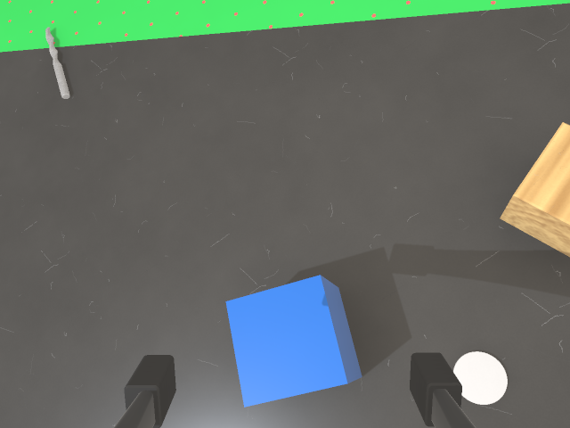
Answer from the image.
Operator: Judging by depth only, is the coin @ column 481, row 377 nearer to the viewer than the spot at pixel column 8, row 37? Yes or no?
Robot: yes
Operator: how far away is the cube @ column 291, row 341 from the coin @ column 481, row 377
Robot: about 4 inches
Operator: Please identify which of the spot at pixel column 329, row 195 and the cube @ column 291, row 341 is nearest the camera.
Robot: the cube @ column 291, row 341
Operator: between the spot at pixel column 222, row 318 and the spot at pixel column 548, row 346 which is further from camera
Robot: the spot at pixel column 222, row 318
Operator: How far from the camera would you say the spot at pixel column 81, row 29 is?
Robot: about 15 inches
